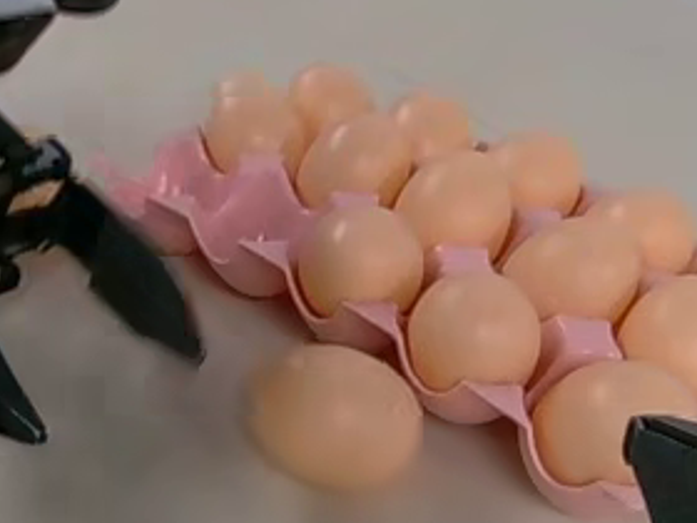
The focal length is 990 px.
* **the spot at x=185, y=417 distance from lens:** 30.6cm
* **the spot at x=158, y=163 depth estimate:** 38.3cm
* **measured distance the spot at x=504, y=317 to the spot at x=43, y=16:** 15.5cm
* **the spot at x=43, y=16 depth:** 24.1cm
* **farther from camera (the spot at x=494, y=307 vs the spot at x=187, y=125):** the spot at x=187, y=125
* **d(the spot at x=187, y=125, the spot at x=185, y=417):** 22.3cm
